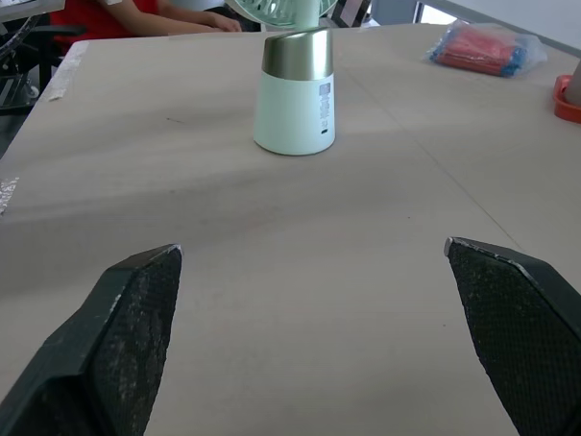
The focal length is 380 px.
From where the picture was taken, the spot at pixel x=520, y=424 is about 0.073 meters away.
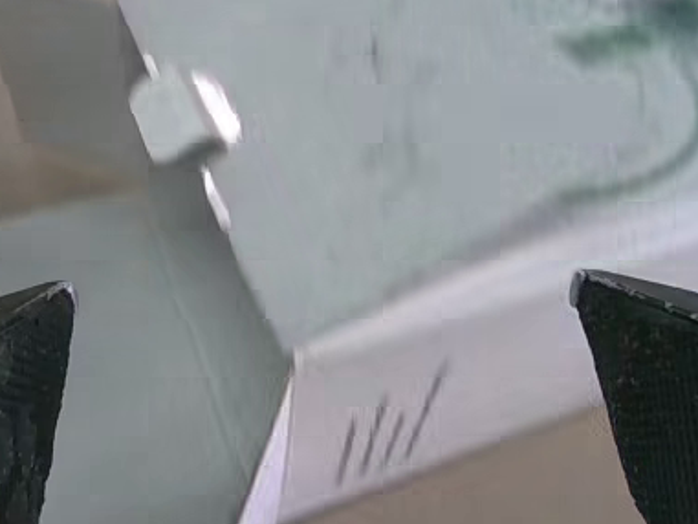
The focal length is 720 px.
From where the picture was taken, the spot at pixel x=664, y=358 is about 0.085 meters away.
